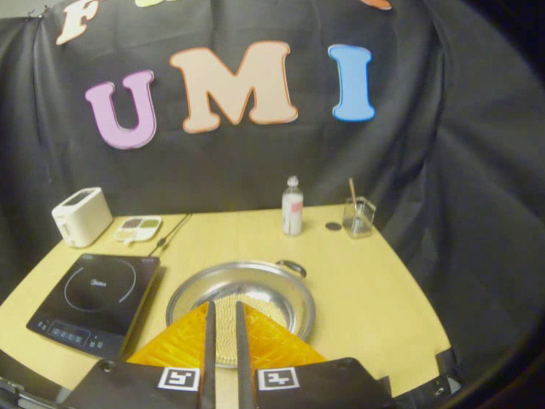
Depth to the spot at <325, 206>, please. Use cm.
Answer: around 88.7 centimetres
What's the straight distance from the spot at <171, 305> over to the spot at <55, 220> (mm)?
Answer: around 562 millimetres
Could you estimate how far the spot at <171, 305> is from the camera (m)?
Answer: around 0.376 metres
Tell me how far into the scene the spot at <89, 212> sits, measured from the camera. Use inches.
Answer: around 24.3 inches
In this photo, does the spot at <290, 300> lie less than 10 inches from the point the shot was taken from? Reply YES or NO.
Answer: NO
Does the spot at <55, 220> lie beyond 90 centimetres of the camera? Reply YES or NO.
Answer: NO
